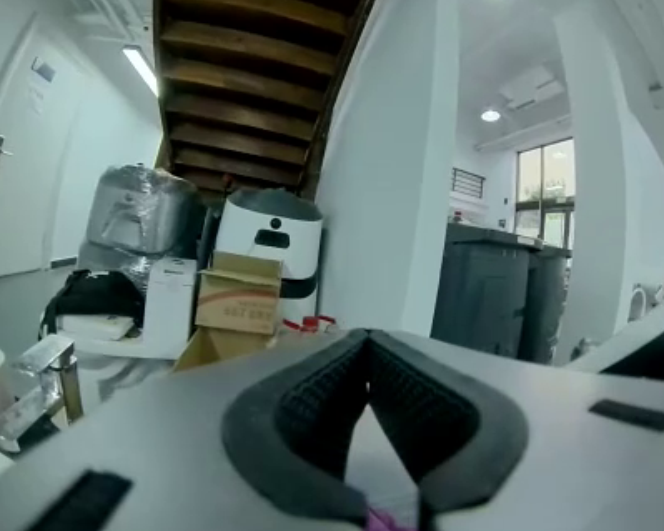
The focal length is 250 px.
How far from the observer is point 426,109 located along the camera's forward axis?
0.568 metres

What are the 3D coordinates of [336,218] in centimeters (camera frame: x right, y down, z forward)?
(2.5, -26.0, 139.7)

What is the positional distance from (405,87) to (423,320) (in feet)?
2.524

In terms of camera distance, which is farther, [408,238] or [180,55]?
[180,55]

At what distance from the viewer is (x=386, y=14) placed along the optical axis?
0.958 m

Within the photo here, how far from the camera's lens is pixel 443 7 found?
0.497 m

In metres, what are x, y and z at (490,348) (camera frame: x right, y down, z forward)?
(0.595, 0.350, 0.869)

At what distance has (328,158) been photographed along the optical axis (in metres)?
1.989

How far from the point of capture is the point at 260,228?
1154 millimetres

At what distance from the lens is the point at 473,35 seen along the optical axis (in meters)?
3.007

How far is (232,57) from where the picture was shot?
1240 millimetres

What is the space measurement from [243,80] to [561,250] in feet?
7.454

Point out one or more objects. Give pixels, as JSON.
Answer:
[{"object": "faucet", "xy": [49, 375]}]

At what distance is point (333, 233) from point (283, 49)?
1.206 meters

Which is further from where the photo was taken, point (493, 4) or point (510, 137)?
point (510, 137)

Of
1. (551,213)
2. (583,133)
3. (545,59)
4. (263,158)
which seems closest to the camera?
(583,133)

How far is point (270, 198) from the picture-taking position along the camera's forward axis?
1178mm

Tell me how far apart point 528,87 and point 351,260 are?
254.86 inches
